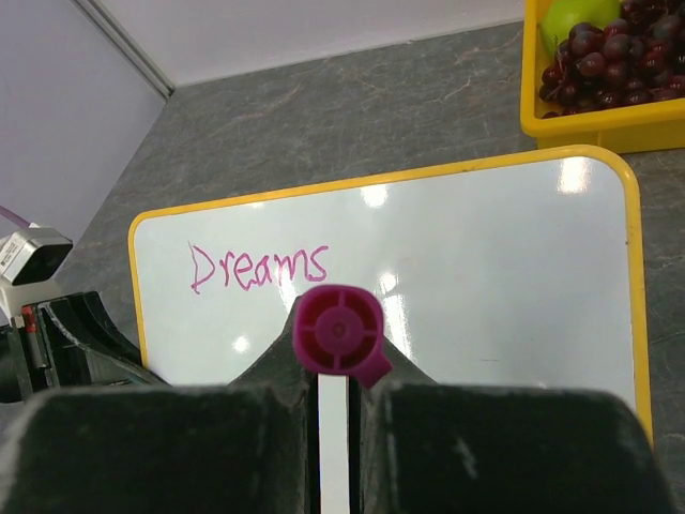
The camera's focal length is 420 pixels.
**Question:** Would a small pan to the left move the board at (500, 262) closer to the edge of the picture?
**Answer:** Yes

**Question:** Is the horizontal gap from the board at (500, 262) to the right edge bigger than half the image width?
**Answer:** No

